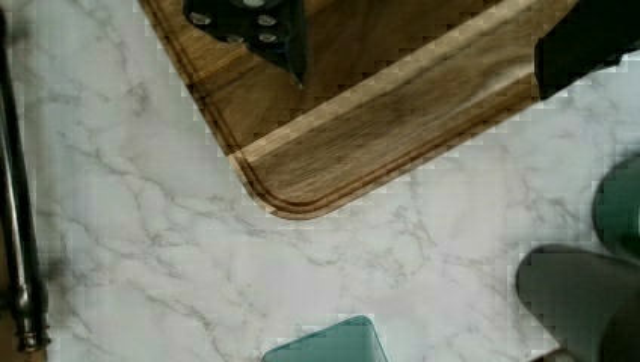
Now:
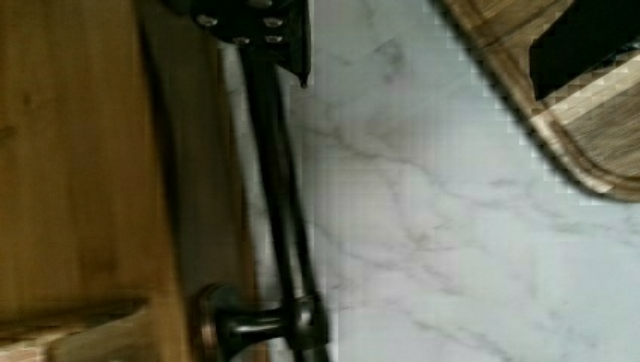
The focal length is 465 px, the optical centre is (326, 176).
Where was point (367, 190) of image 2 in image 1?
[118, 199]
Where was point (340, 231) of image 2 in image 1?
[97, 228]
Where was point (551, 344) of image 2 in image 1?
[239, 314]
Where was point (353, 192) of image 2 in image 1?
[108, 199]
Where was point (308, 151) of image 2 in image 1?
[75, 166]
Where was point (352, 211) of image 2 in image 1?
[106, 214]
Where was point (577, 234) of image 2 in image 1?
[261, 239]
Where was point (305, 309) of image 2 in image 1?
[25, 292]
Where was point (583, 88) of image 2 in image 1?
[265, 136]
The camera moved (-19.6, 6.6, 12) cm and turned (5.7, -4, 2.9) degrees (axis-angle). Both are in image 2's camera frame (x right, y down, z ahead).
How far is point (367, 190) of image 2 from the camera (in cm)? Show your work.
Same point in image 1: (118, 199)
Lens distortion: small
Without the rotation = (118, 199) rotated by (-5.7, 4, -2.9) degrees = (156, 254)
Parallax in x = 156 - 367 = -211 px
Pixels from centre = 156 - 326 = -170 px
Depth = (focal length * move right - pixels from centre * move ahead) / parallax = (465 * (-19.6) - (-170) * 12) / (-211) = (-9114 - (-2040)) / (-211) = -7074 / (-211) = 33.5 cm
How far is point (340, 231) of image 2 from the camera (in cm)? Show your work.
Same point in image 1: (97, 228)
Lens distortion: small
Without the rotation = (97, 228) rotated by (-5.7, 4, -2.9) degrees = (137, 284)
Parallax in x = 137 - 340 = -203 px
Pixels from centre = 137 - 326 = -189 px
Depth = (focal length * move right - pixels from centre * move ahead) / parallax = (465 * (-19.6) - (-189) * 12) / (-203) = (-9114 - (-2268)) / (-203) = -6846 / (-203) = 33.7 cm
